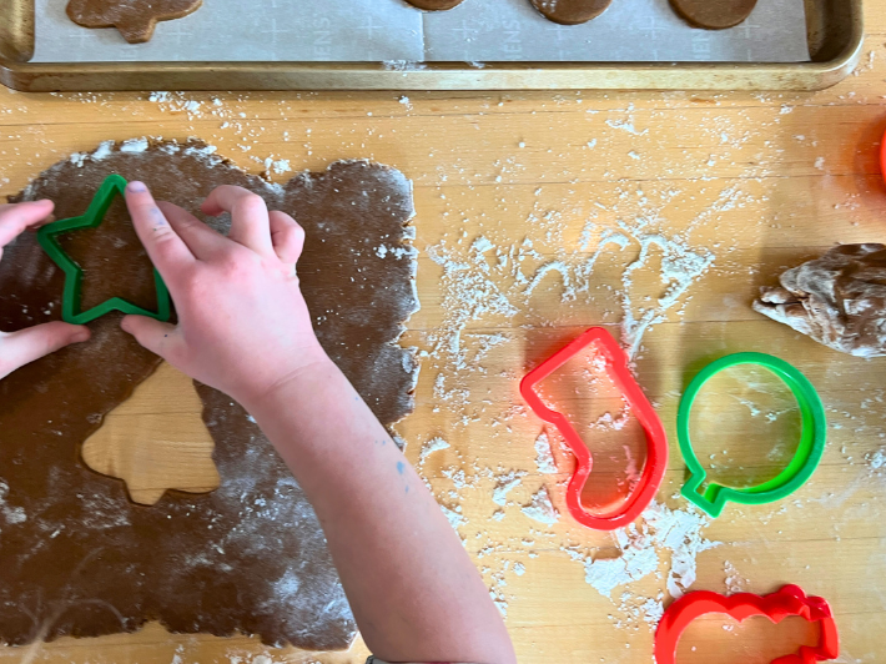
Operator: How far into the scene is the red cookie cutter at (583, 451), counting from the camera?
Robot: Approximately 40.0cm.
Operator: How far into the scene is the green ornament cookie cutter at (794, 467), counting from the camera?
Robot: Approximately 41.5cm.
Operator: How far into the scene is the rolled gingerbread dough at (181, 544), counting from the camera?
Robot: Approximately 40.2cm.
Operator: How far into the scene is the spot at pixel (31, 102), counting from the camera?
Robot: Approximately 42.3cm.
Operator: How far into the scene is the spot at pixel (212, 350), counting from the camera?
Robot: Approximately 36.7cm.
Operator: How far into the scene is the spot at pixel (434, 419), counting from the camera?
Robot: Approximately 41.4cm.
